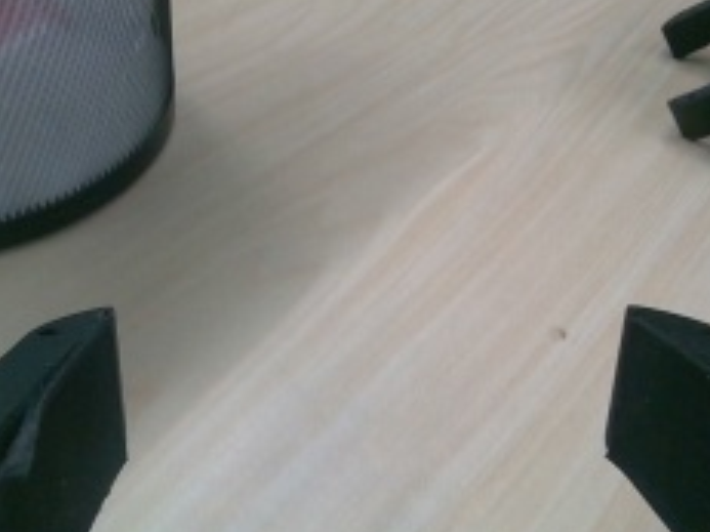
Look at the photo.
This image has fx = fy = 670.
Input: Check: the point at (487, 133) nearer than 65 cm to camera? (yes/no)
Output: Yes.
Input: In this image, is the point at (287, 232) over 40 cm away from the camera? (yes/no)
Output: No.
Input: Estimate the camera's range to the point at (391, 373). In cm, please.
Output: About 23.0 cm.
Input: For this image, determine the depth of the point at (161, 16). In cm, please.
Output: About 27.0 cm.
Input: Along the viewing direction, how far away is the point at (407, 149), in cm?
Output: About 32.0 cm.
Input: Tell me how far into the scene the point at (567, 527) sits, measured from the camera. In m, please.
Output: About 0.199 m.
